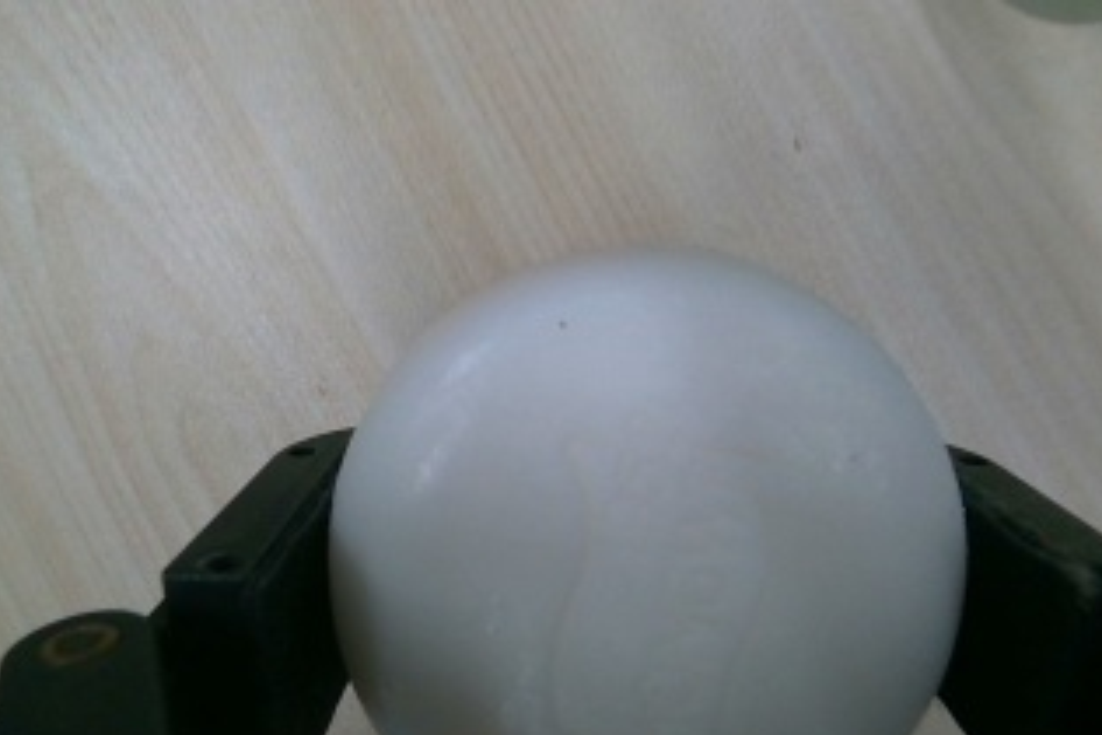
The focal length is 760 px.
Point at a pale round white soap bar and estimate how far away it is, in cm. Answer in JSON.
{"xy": [648, 537], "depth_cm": 6.7}
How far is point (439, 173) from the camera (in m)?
0.13
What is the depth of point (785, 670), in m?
0.07
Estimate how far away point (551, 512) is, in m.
0.07
